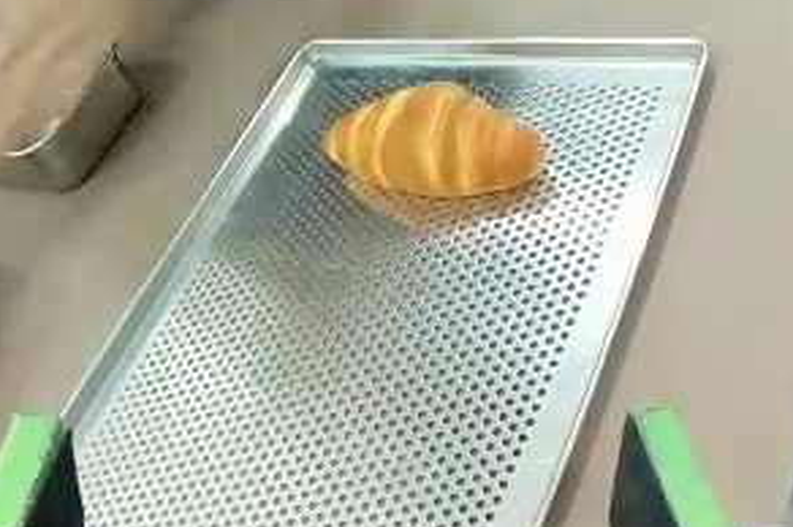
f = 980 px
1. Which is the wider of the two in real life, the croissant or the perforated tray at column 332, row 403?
the perforated tray
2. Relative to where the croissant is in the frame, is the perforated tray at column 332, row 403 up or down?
down
